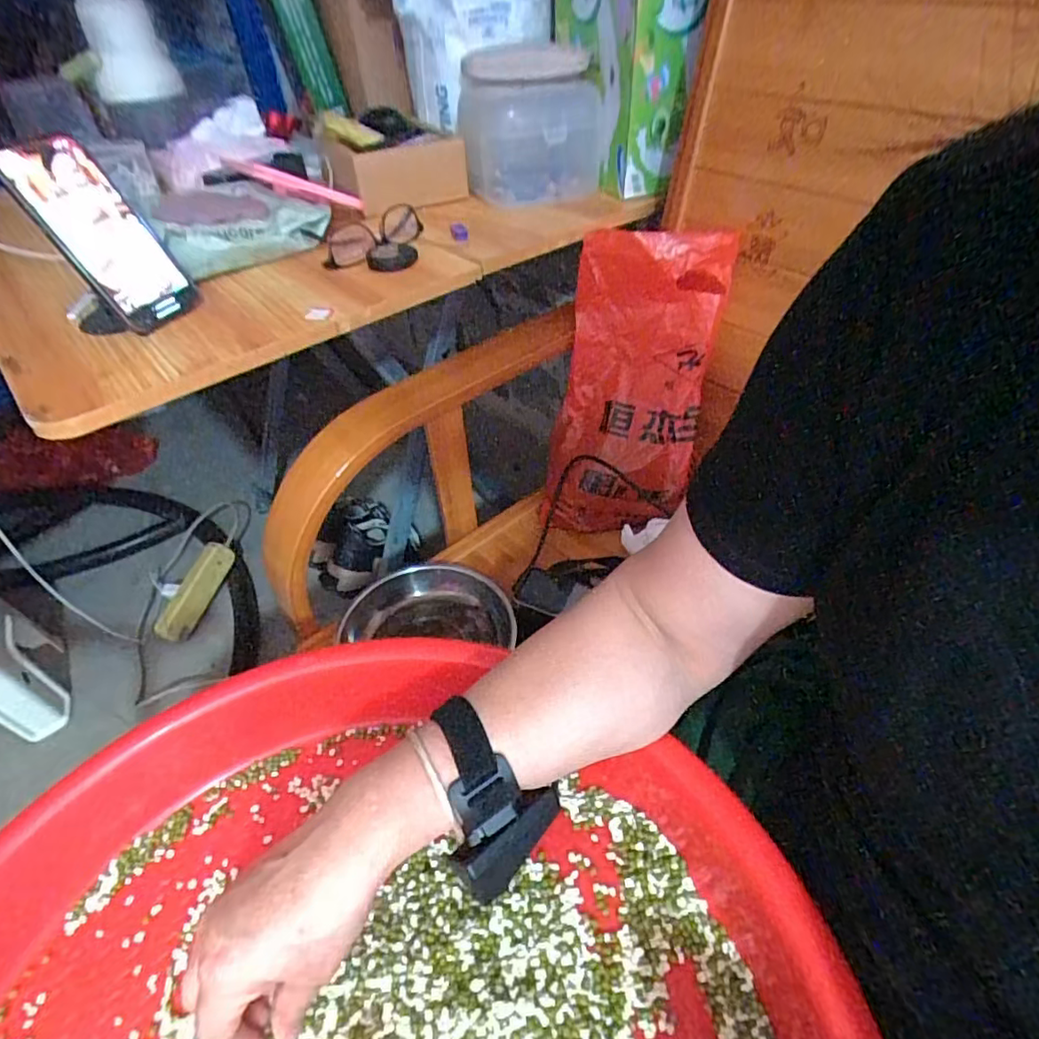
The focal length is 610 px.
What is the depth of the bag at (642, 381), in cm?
71.3
